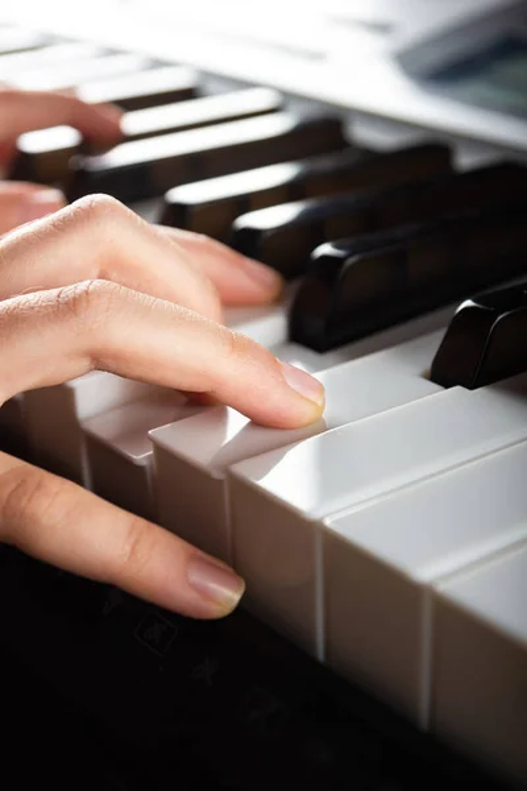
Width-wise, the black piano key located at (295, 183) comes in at 1.0 cm.
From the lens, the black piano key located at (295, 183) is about 45.8 cm away.
